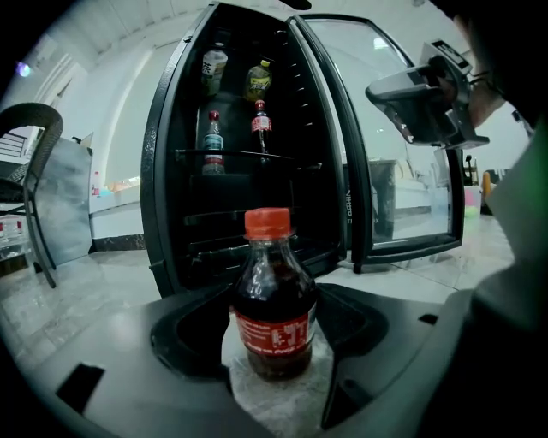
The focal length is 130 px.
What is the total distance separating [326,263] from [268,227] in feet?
0.736

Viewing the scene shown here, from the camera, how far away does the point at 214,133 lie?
1.053ft

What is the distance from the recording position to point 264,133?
32.1cm

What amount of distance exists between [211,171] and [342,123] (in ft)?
1.151

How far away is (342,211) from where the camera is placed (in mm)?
282

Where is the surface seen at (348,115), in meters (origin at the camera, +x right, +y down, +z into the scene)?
(0.166, -0.230, 0.213)

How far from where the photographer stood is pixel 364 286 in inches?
8.21

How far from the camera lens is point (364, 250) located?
236 millimetres

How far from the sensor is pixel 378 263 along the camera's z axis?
22.5 centimetres

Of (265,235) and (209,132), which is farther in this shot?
(209,132)

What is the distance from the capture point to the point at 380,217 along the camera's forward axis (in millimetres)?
330

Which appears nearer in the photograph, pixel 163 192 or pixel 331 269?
pixel 163 192

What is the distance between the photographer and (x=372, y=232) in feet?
0.794

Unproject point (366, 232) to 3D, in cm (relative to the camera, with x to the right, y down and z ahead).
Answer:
(19.3, 2.6, 23.1)

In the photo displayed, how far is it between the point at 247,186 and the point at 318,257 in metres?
0.263

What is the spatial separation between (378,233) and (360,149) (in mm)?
265

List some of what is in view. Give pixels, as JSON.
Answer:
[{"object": "soda bottle", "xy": [272, 317]}]
